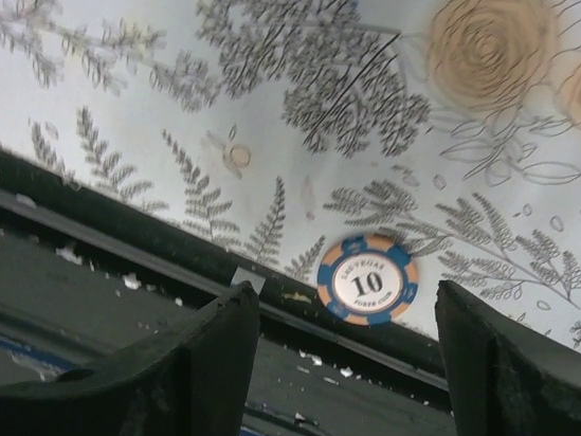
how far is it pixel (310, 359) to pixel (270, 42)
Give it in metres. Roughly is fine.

0.13 metres

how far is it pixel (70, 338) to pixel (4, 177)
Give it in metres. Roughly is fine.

0.08 metres

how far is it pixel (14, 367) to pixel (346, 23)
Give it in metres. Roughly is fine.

0.21 metres

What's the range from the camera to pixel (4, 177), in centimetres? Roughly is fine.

Estimated at 19 centimetres.

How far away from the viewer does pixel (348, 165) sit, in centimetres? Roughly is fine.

Around 16 centimetres.

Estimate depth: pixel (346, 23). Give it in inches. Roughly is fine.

Around 6 inches.

